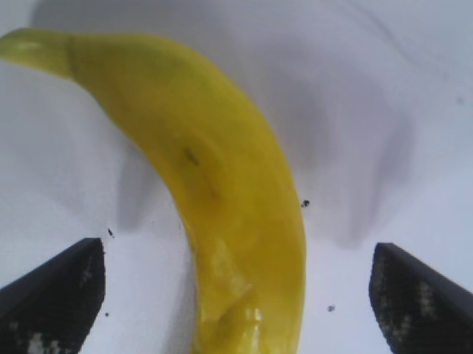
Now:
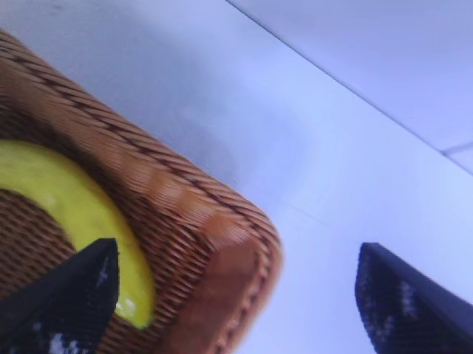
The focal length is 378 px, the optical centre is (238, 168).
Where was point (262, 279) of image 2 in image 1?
out of view
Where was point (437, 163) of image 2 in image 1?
out of view
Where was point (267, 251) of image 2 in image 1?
out of view
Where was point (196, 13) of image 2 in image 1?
out of view
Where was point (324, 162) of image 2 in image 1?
out of view
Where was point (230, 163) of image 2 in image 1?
out of view
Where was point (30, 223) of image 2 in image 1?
out of view
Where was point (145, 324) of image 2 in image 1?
out of view
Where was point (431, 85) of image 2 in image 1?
out of view
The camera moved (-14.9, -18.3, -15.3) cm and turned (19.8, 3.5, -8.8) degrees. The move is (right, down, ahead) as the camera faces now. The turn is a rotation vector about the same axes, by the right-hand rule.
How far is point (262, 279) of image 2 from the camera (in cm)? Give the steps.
In image 1: out of view, so can't triangulate
Depth by eye ≈ 20.5 cm
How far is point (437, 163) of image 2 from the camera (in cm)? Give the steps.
In image 1: out of view, so can't triangulate
Depth by eye ≈ 31.6 cm
